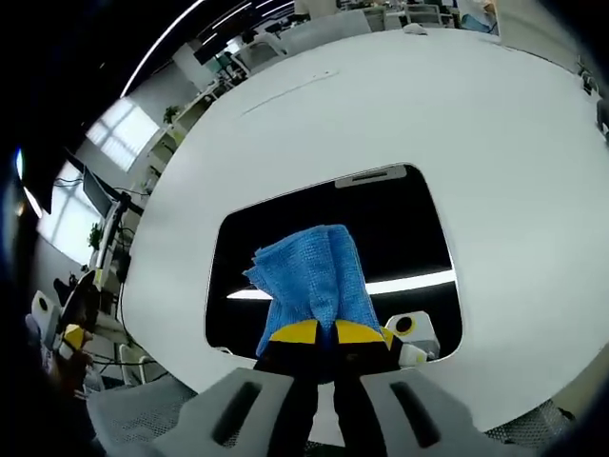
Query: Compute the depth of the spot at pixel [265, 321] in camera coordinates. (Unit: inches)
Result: 5.9
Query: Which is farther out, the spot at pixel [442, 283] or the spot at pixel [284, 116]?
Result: spot at pixel [284, 116]
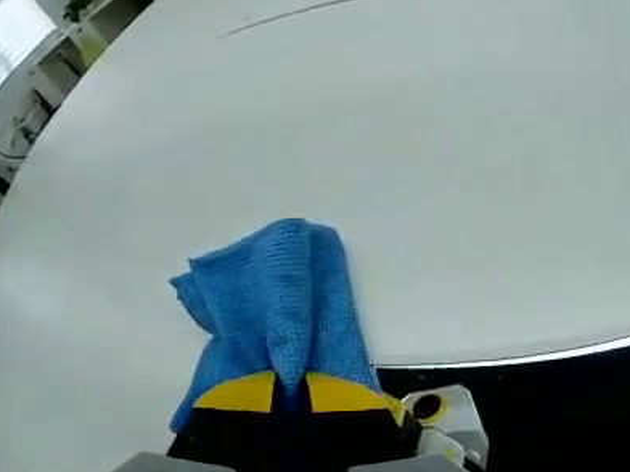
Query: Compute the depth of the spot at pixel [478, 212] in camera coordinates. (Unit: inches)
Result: 5.9
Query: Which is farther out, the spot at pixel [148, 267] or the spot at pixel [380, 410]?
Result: spot at pixel [148, 267]
